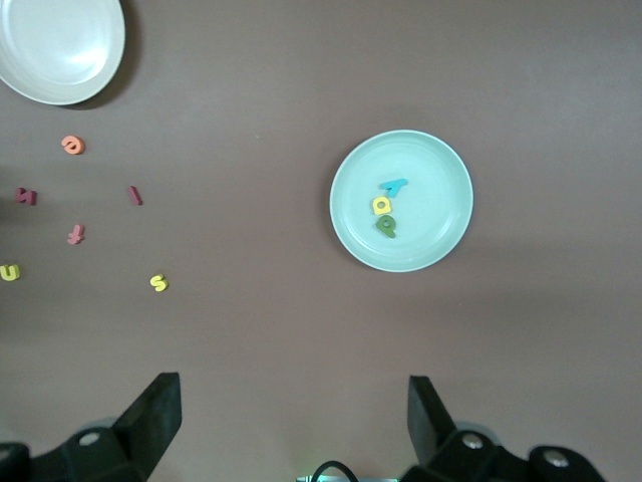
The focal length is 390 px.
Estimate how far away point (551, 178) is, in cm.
55.2
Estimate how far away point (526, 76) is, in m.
0.523
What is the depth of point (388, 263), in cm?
57.0
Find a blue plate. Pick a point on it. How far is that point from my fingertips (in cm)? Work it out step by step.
Where the fingertips would meet: pixel (297, 384), depth ~ 16.4 cm
Blue plate: pixel (431, 206), depth ~ 56.1 cm
Forward = object depth - fingertip depth = 56.1 - 16.4 = 39.7 cm
Right of the fingertips ~ 16.7 cm
Down from the fingertips ~ -11.2 cm
Distance = sqrt(forward**2 + right**2 + down**2) = sqrt(39.7**2 + 16.7**2 + (-11.2)**2) = 44.5 cm
